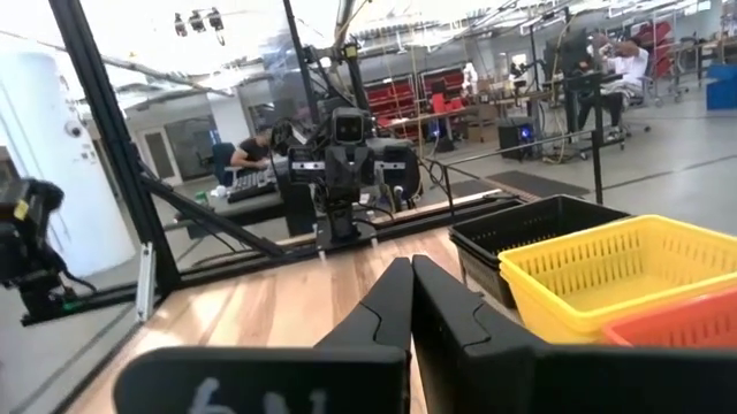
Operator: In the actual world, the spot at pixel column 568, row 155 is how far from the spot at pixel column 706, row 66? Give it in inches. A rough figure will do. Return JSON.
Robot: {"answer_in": 88}
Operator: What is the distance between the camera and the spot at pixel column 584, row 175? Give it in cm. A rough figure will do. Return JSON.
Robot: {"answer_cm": 403}
